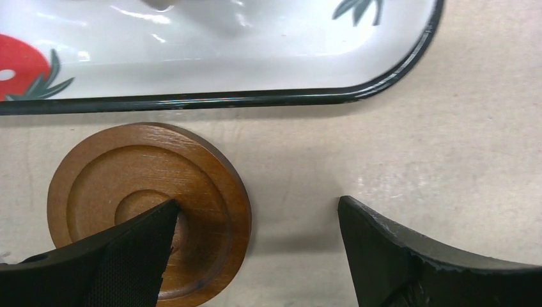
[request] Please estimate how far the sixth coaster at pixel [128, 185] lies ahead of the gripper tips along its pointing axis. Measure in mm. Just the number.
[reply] 6
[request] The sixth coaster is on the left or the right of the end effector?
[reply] left
